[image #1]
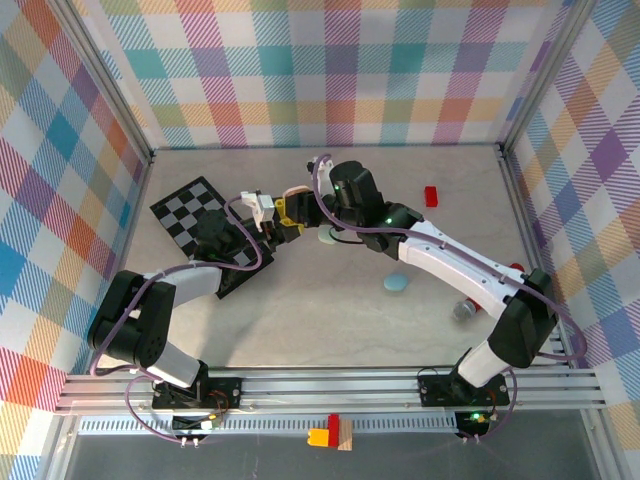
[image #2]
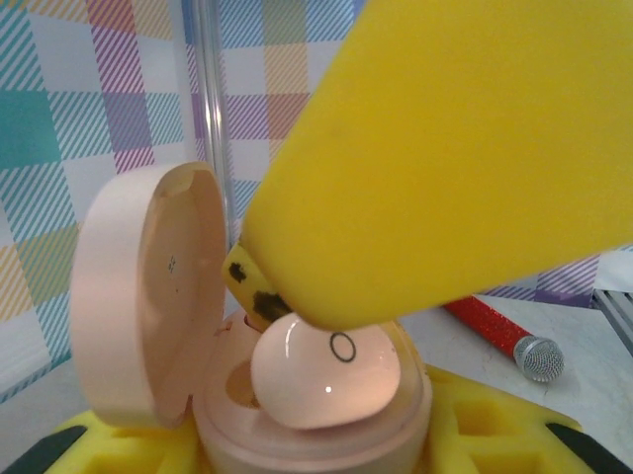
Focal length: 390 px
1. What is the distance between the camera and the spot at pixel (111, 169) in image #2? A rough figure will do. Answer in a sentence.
The distance from the camera to the spot at pixel (111, 169) in image #2 comes out to 0.60 m.
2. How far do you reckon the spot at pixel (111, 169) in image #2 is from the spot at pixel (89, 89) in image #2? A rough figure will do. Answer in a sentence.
Measured point to point, the spot at pixel (111, 169) in image #2 and the spot at pixel (89, 89) in image #2 are 0.12 m apart.
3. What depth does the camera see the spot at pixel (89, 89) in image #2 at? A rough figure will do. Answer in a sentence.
Relative to the camera, the spot at pixel (89, 89) in image #2 sits at a depth of 0.55 m.
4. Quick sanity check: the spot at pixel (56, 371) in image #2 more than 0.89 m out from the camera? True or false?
false
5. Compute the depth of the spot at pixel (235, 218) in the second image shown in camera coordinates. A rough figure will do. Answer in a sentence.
Relative to the camera, the spot at pixel (235, 218) in the second image shown sits at a depth of 0.88 m.
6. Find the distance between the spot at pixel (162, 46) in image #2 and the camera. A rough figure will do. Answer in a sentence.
The depth at the spot at pixel (162, 46) in image #2 is 0.68 m.
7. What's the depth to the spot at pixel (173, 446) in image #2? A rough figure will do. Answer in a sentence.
The depth of the spot at pixel (173, 446) in image #2 is 0.05 m.
